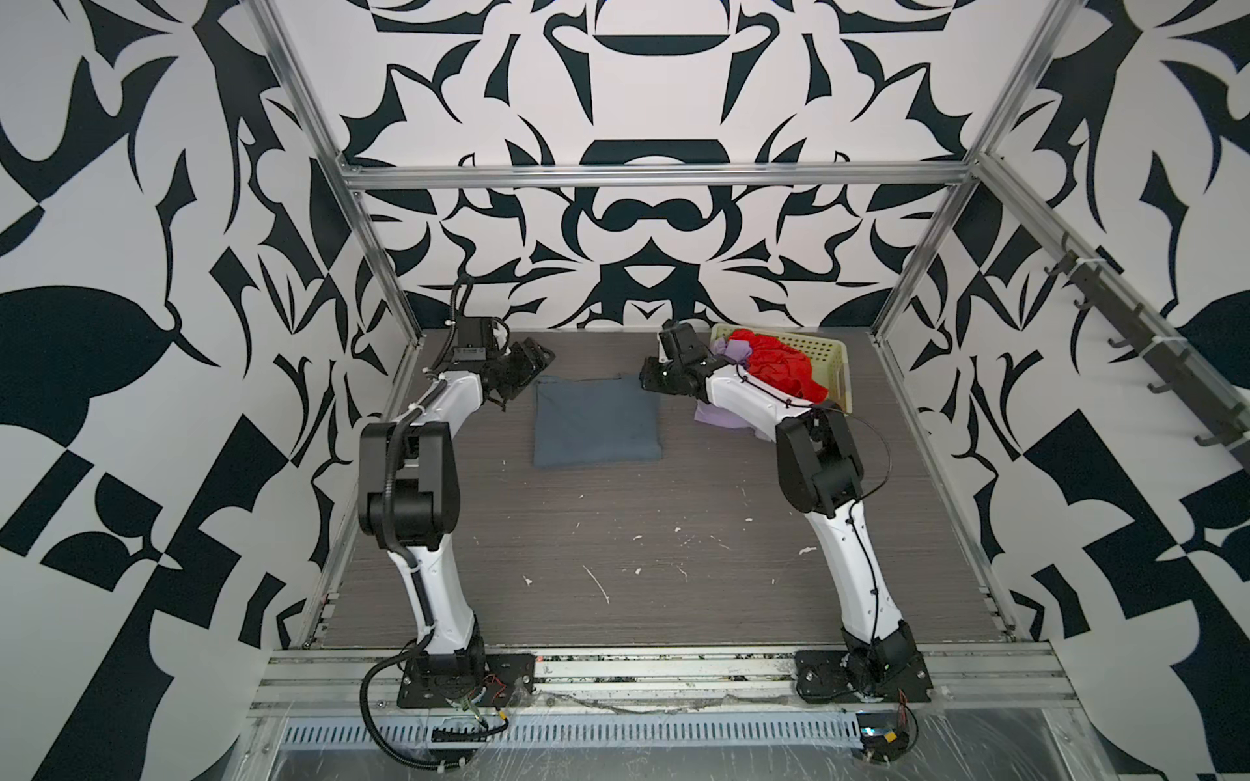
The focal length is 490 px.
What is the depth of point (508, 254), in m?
1.11
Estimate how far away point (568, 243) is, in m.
1.10
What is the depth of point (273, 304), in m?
0.79
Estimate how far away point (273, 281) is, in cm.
79.3
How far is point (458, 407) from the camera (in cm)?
65.6
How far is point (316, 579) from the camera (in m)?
0.90
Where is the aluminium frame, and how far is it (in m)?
(323, 679), 0.769 m
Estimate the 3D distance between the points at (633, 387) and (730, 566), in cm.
41.7
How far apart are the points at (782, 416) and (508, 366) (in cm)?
47.6
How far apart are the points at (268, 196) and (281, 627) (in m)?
0.69
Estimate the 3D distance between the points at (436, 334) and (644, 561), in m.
0.80
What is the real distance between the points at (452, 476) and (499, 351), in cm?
34.1
